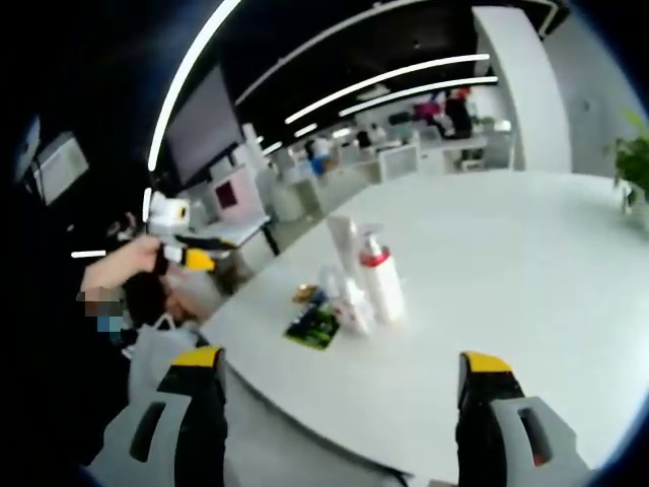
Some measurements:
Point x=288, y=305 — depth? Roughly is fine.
roughly 49 centimeters
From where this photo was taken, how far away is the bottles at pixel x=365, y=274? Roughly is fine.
roughly 31 centimeters
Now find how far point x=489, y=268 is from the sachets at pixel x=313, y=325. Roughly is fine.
roughly 36 centimeters
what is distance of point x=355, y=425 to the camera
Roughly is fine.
roughly 21 centimeters
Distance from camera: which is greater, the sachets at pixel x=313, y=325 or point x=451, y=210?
point x=451, y=210
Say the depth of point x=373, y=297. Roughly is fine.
roughly 33 centimeters
